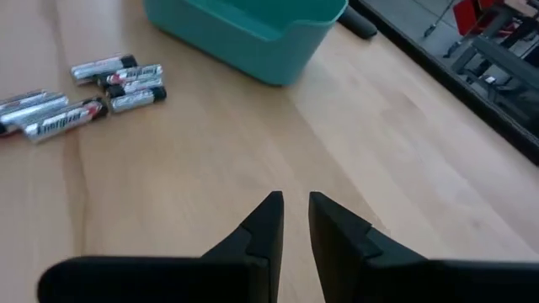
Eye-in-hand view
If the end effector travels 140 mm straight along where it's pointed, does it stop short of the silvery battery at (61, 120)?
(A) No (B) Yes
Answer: A
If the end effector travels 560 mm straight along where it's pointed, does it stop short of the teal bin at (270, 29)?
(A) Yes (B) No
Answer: B
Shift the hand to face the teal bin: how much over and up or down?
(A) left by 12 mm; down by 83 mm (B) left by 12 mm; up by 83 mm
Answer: B
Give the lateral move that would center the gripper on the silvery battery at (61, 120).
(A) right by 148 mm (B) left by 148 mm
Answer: B
